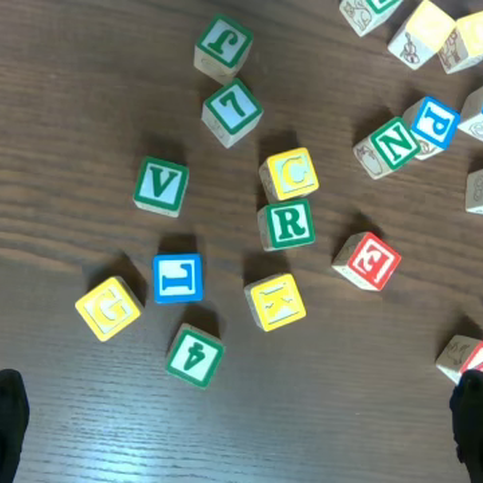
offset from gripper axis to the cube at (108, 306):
Left by 7.9 centimetres and down by 8.3 centimetres.
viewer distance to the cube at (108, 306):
27.1 centimetres.
